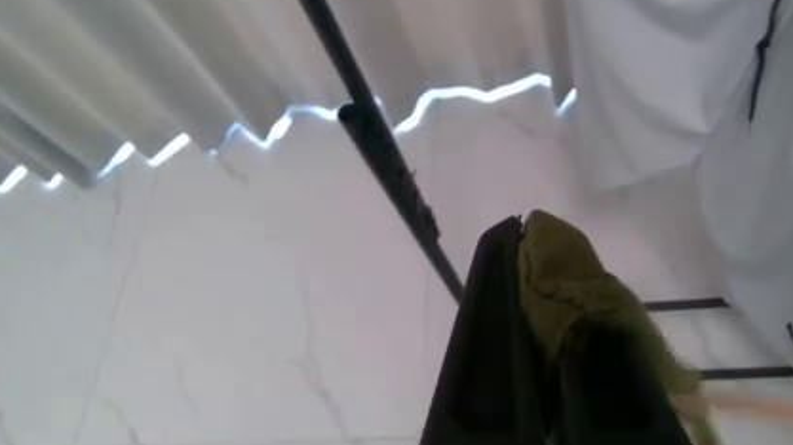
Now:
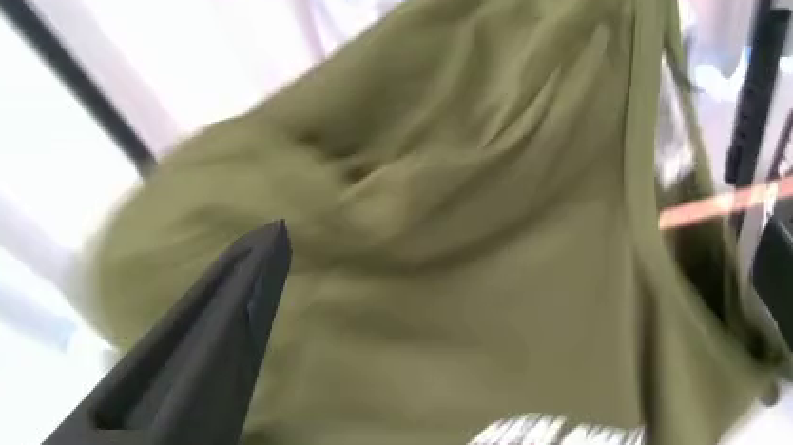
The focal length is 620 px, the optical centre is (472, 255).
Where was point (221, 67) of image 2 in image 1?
out of view
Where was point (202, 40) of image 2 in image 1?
out of view
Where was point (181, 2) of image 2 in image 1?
out of view
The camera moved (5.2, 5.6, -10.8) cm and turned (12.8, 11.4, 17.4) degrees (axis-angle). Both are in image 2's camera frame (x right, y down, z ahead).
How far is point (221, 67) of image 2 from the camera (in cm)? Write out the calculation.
Match in image 1: out of view, so can't triangulate
Estimated depth: about 128.3 cm
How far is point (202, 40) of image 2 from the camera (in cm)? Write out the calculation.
Match in image 1: out of view, so can't triangulate
Estimated depth: about 122.9 cm
